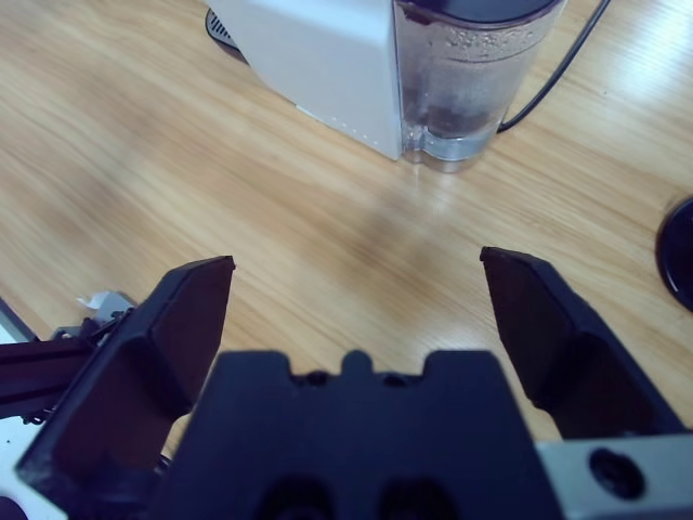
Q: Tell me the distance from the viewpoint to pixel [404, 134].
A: It's roughly 26.9 centimetres from the lens.
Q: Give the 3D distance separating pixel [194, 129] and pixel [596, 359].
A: 41.2 centimetres
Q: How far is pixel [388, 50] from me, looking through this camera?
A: About 18.0 centimetres.
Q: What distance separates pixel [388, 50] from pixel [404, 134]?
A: I get 9.3 centimetres.
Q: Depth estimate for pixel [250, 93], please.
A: Its depth is about 35.1 centimetres.
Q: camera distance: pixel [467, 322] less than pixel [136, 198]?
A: yep
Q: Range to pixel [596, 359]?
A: 7.4 centimetres.
